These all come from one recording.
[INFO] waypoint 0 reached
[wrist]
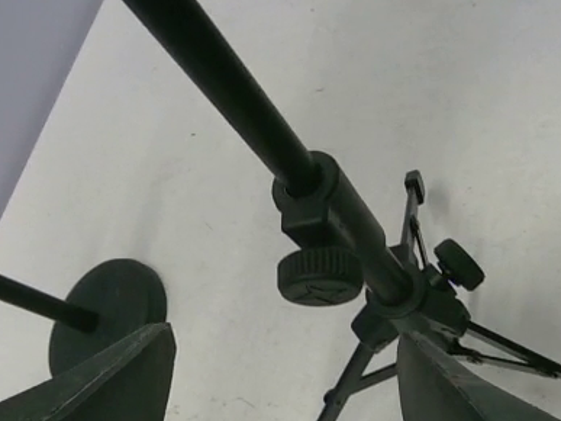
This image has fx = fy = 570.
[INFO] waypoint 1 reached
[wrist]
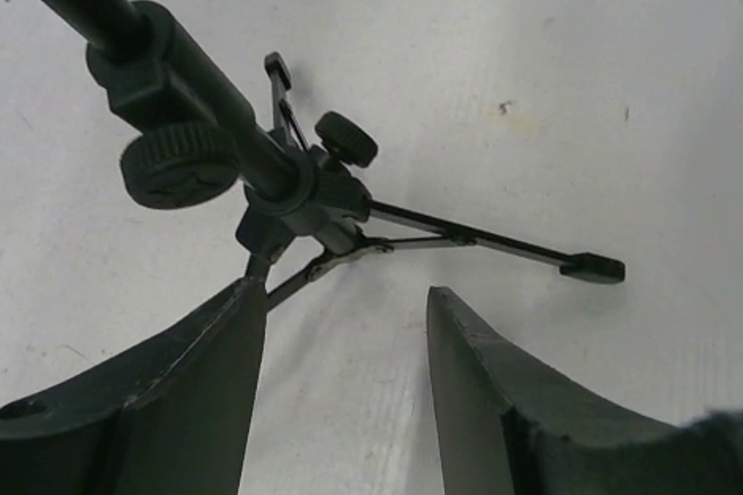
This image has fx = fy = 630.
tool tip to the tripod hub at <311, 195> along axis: 3.8 centimetres
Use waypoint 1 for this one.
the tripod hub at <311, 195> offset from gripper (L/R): left by 1.0 centimetres
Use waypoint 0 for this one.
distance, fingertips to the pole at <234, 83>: 6.7 centimetres
